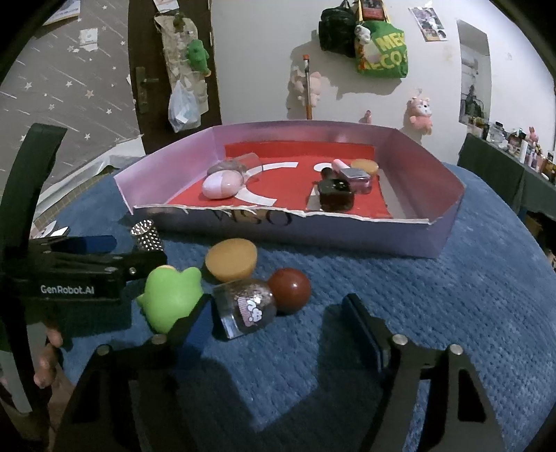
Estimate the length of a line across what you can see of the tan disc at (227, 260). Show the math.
Real size: about 3.7 cm
Endpoints: (205, 265), (256, 254)
Size in pixels = sqrt((256 - 205)^2 + (265 - 254)^2) = 52 px
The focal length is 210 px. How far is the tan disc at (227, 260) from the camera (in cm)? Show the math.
Distance from the camera = focal length * real size / size in pixels = 210 * 3.7 / 52 = 14.9 cm
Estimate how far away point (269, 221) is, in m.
0.149
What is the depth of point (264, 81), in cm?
115.7
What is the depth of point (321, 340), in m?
0.108
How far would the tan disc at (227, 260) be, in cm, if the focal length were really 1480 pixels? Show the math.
Distance from the camera = focal length * real size / size in pixels = 1480 * 3.7 / 52 = 105.3 cm
